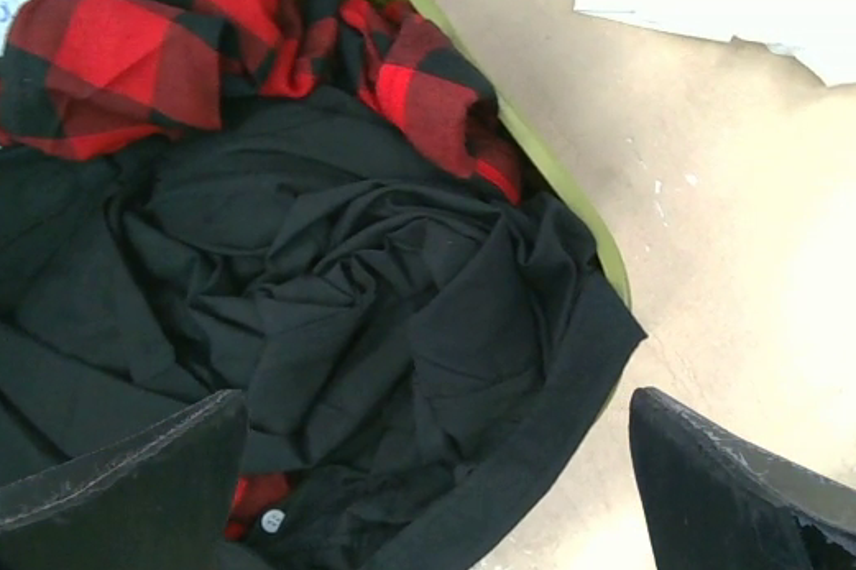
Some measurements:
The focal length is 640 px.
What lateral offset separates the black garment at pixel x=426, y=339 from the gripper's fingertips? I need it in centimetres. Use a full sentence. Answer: Seen from the wrist camera, the black garment at pixel x=426, y=339 is offset from the fingertips by 1.1 centimetres to the left.
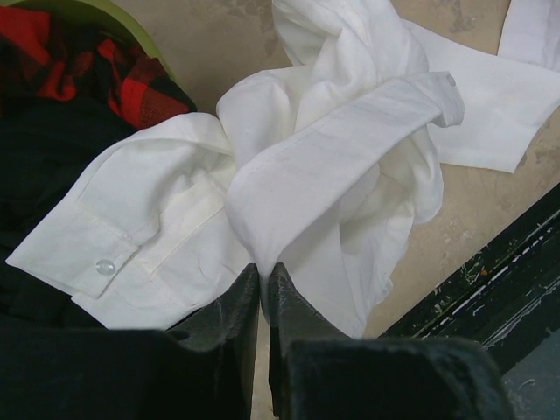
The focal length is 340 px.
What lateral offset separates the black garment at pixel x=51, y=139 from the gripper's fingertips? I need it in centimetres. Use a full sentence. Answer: Seen from the wrist camera, the black garment at pixel x=51, y=139 is offset from the fingertips by 14.6 centimetres to the left.
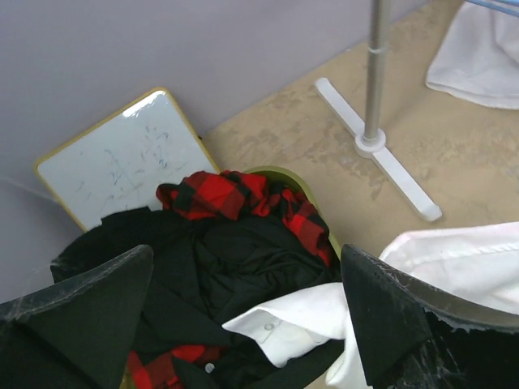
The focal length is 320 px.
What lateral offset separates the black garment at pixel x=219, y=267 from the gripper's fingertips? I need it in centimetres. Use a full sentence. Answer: Seen from the wrist camera, the black garment at pixel x=219, y=267 is offset from the fingertips by 4.9 centimetres to the left.
